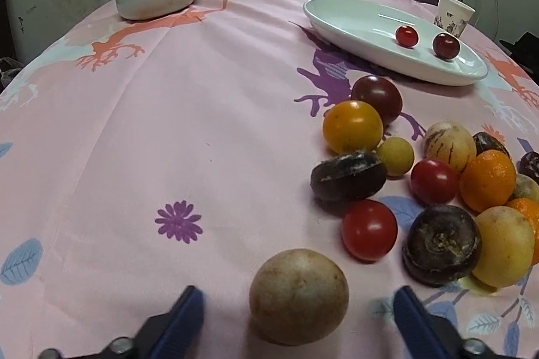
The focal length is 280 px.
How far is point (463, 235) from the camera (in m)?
0.12
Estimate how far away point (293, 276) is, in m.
0.10
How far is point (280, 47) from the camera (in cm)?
26.7
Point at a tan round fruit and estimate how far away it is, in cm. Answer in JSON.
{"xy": [298, 296], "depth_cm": 10.0}
